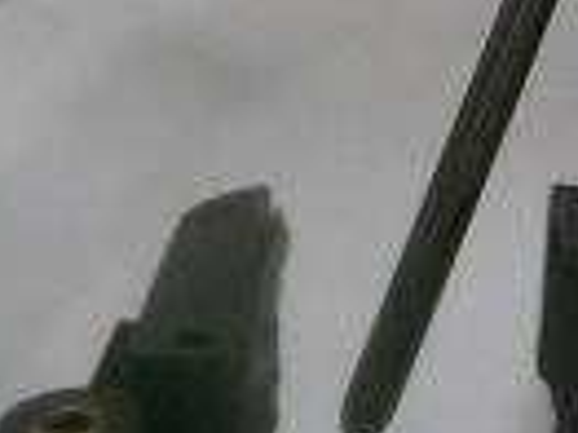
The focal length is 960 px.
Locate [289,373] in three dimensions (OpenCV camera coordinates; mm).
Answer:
(0, 32, 195)

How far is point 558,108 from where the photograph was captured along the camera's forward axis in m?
0.28

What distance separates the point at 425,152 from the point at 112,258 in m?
0.09

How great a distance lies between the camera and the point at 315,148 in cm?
25.4

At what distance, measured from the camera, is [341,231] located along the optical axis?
230 millimetres

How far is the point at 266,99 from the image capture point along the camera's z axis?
0.27m

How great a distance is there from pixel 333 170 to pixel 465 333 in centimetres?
6.0

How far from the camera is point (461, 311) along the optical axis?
0.21 meters

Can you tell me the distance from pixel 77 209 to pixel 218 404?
0.512 feet

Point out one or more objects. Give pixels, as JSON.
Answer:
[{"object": "black pen", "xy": [487, 94]}]

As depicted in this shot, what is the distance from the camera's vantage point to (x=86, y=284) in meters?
0.21

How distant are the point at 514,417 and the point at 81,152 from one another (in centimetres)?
12.1

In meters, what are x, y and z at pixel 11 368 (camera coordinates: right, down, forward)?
(-0.053, 0.029, 0.186)

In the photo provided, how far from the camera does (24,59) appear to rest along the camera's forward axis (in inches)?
10.47

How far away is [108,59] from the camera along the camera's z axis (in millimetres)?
272
